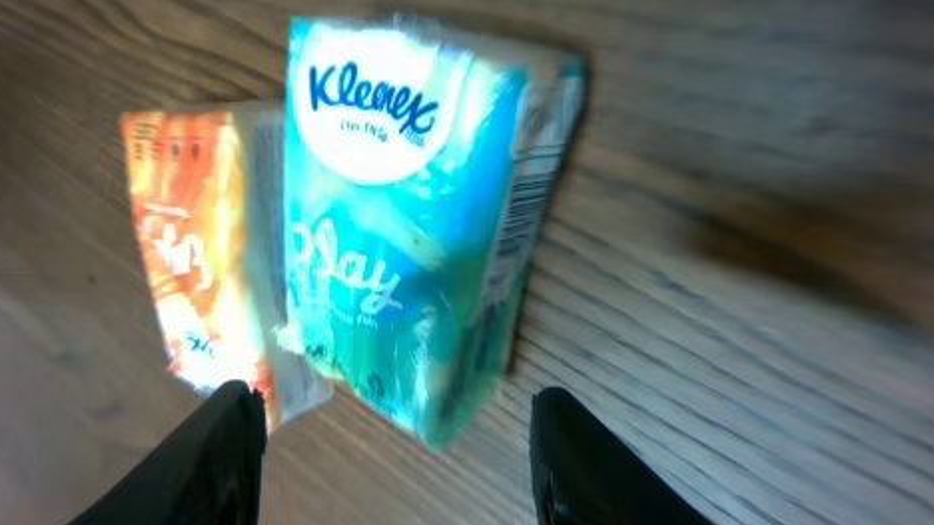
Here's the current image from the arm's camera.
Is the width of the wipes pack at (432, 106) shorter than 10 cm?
yes
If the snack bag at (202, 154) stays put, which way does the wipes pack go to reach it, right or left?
left
